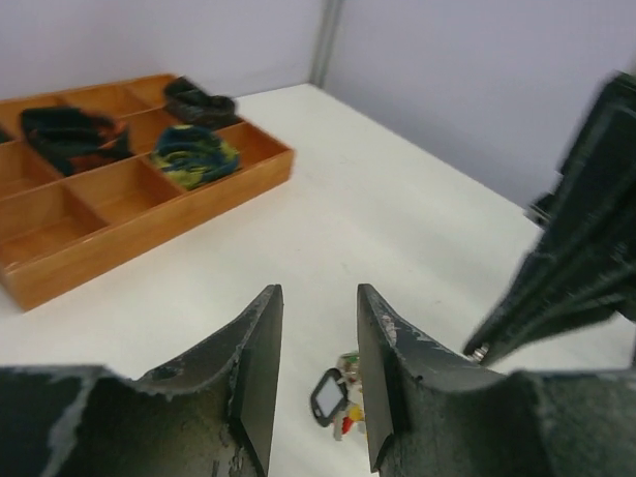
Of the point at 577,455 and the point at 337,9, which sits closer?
the point at 577,455

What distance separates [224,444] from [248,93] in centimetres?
78.8

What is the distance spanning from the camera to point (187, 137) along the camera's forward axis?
472 mm

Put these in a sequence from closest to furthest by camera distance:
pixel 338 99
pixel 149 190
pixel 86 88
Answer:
pixel 149 190 < pixel 86 88 < pixel 338 99

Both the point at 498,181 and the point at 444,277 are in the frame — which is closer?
the point at 444,277

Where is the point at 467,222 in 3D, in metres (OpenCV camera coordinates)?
(0.221, -0.023, 0.591)

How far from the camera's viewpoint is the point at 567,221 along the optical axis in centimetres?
16.3

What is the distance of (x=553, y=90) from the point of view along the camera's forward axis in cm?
61.9

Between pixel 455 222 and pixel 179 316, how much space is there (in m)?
0.402

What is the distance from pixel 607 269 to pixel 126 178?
1.459 feet

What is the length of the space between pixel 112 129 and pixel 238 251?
0.192m

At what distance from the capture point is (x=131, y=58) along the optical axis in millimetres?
564

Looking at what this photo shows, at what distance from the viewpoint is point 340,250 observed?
0.482 metres

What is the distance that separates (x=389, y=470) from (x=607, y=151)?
0.140 meters

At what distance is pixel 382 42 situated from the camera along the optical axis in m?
0.767

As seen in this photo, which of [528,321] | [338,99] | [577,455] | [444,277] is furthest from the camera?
[338,99]

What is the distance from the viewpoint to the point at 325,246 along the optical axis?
18.93 inches

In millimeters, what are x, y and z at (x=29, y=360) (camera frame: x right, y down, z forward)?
(-221, 94, 309)

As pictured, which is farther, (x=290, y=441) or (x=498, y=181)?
(x=498, y=181)

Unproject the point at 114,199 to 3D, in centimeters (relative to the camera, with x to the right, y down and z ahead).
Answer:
(-22.5, -4.3, 44.8)

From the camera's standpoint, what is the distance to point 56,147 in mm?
406

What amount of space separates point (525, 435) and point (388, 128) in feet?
2.774

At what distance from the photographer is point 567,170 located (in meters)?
0.182
